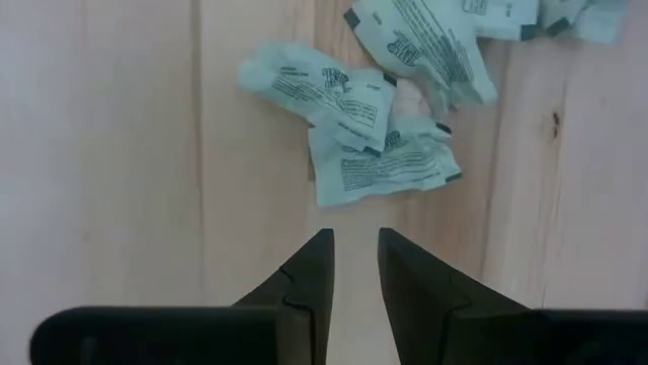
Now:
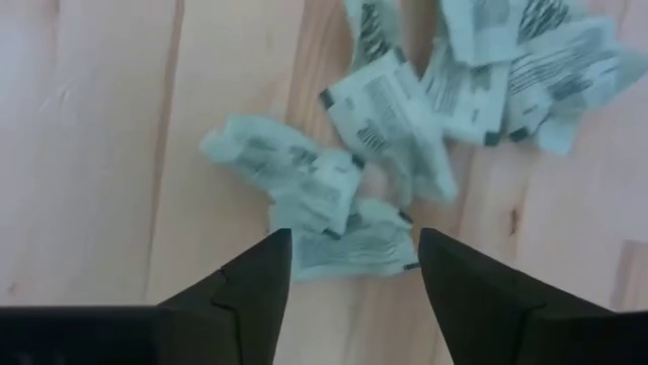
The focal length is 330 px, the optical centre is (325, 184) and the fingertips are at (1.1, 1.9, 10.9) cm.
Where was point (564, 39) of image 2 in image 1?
out of view
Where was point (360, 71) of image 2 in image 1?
out of view
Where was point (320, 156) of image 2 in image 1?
[352, 76]
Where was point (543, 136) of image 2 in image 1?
[584, 25]
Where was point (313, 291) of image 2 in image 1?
[359, 211]
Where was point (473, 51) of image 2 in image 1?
out of view
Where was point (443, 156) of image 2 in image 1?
[479, 58]
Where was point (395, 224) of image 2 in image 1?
[434, 136]
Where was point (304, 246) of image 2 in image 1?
[345, 171]
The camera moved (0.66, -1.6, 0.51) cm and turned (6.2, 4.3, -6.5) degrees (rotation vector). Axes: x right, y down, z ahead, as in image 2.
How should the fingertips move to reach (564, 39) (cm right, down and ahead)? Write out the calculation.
Match in image 1: out of view, so can't triangulate
Depth by eye ≈ 12.0 cm
Right of the camera = (x - centre x) * depth / focal length = (564 - 325) * 12.0 / 330 = 8.7 cm
Down from the camera = (y - centre y) * depth / focal length = (39 - 184) * 12.0 / 330 = -5.3 cm
From the fingertips = (right, down, depth) - fingertips = (8.7, -5.3, 12.0) - (1.1, 1.9, 10.9) = (7.6, -7.2, 1.1) cm
Between the fingers? no
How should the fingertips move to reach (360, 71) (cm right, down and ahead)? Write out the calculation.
Match in image 1: out of view, so can't triangulate
Depth by eye ≈ 12.0 cm
Right of the camera = (x - centre x) * depth / focal length = (360 - 325) * 12.0 / 330 = 1.3 cm
Down from the camera = (y - centre y) * depth / focal length = (71 - 184) * 12.0 / 330 = -4.1 cm
From the fingertips = (right, down, depth) - fingertips = (1.3, -4.1, 12.0) - (1.1, 1.9, 10.9) = (0.2, -6.0, 1.1) cm
Between the fingers? no
